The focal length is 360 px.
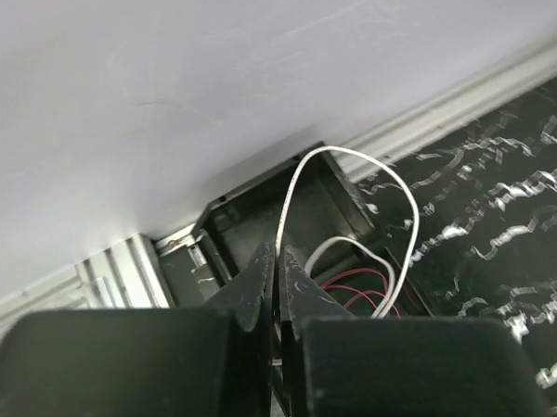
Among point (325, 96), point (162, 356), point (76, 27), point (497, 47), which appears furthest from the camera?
point (497, 47)

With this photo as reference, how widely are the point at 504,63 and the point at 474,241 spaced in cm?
27.9

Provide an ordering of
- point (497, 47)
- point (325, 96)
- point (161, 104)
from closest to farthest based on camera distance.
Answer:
point (161, 104) < point (325, 96) < point (497, 47)

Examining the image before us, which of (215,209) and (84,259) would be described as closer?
(215,209)

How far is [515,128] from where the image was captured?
45.5 centimetres

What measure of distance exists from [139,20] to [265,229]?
279 millimetres

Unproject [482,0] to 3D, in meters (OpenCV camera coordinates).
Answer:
(0.203, -0.208, 0.352)

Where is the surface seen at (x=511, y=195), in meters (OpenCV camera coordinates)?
(0.285, -0.016, 0.432)

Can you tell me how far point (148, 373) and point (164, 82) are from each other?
0.843 feet

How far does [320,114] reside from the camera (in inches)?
15.93

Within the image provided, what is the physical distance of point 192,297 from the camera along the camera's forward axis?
445mm

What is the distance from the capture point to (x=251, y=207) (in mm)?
425

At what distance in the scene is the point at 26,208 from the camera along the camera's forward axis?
308 mm

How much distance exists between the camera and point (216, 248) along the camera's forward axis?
40.7 cm

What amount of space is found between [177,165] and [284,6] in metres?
0.183

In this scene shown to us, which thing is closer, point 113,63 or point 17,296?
point 113,63

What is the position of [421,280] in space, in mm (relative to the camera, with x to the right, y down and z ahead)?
(166, 83, 414)

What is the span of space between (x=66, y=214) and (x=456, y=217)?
425 millimetres

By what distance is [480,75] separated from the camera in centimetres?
50.9

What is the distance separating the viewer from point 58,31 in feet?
0.626

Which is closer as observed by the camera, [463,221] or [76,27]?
[76,27]

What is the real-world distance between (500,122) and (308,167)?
0.875ft

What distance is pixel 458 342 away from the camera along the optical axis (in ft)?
0.107
